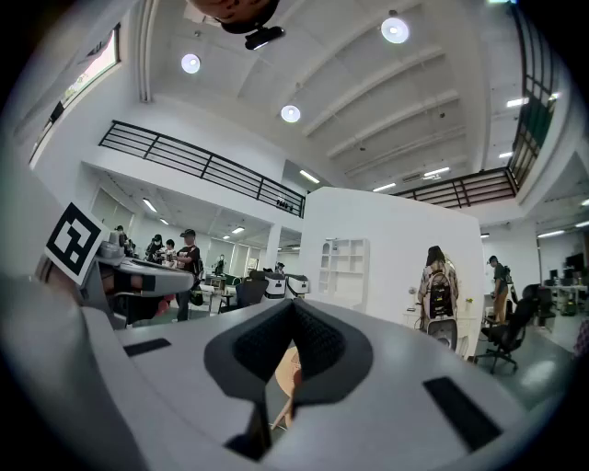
Prompt: In this picture, how far from the camera is point (358, 146) in m?
Response: 4.49

Prompt: Please determine how far apart point (245, 248) and point (392, 179) are. Measure in m.
Response: 7.84

Prompt: At what distance from the camera does point (245, 248) appear in m?
Response: 6.94

Prompt: Is point (392, 179) in excess of 2 meters from the lens? Reply YES or NO.
Response: YES.

Prompt: Is point (354, 226) out past 5 meters from the camera? Reply YES or NO.
Response: NO.

